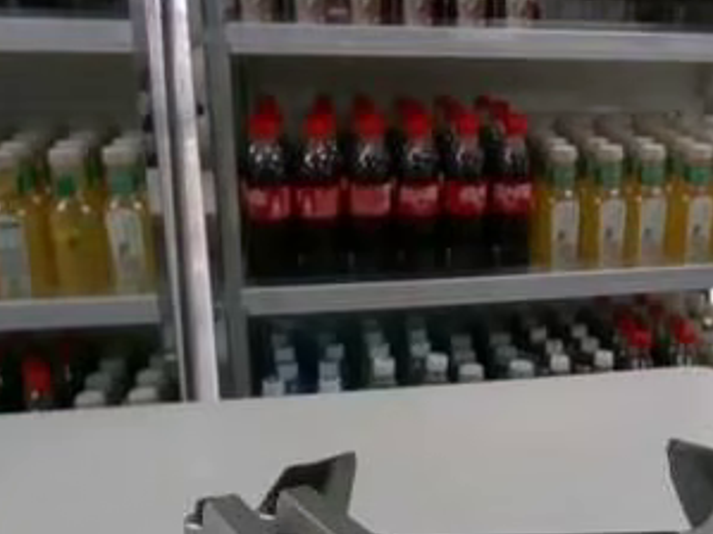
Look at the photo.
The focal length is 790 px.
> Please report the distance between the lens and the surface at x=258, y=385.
Somewhere near 123.4 centimetres.
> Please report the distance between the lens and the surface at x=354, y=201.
Somewhere near 115.4 centimetres.
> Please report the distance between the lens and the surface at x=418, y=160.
Somewhere near 114.7 centimetres.
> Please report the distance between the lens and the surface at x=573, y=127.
Somewhere near 131.5 centimetres.
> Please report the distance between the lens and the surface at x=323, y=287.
Somewhere near 114.9 centimetres.
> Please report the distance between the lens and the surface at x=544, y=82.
Somewhere near 146.3 centimetres.
